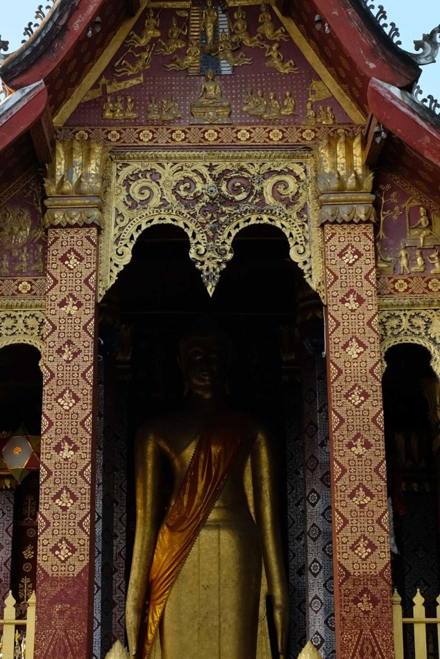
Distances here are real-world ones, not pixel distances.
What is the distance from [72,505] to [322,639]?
10.2 ft

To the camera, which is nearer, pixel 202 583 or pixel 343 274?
pixel 343 274

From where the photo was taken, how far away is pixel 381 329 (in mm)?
8264

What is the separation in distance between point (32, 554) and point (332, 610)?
2642 millimetres

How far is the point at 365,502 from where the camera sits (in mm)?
7836

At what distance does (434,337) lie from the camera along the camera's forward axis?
830cm

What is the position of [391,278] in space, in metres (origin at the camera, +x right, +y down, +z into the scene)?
(1.13, -0.34, 8.40)

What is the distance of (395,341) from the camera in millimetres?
8283

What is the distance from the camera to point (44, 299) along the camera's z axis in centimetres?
838

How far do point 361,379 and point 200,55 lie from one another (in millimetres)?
2598

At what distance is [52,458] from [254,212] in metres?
2.13

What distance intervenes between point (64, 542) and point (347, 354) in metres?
2.16

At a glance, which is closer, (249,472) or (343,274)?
(343,274)

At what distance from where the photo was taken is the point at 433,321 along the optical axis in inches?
328

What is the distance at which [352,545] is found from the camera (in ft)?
25.5

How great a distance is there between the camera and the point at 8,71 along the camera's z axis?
7895 millimetres

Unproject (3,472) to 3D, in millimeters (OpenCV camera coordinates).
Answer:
(-1883, 1247, 10851)

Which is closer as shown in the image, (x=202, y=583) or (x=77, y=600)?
(x=77, y=600)

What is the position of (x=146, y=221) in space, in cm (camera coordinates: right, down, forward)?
(-50, -73, 849)

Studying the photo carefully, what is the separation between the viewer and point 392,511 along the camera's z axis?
10794 millimetres

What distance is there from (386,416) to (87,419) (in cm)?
395
